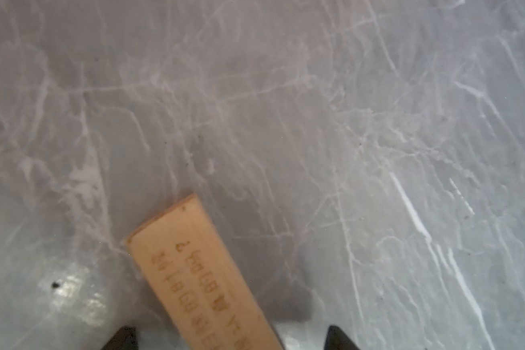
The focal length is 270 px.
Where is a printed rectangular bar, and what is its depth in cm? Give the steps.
Location: (180, 255)
Endpoints: (183, 337), (251, 294)
Size in pixels = √((251 − 183)² + (337 − 294)²) = 80 px
Real size ≈ 2.5 cm
Distance from the camera = focal length × real size / size in pixels = 270 × 2.5 / 80 = 8.4 cm
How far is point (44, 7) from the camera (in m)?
0.084
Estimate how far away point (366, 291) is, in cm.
10.9
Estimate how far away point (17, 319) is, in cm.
9.2
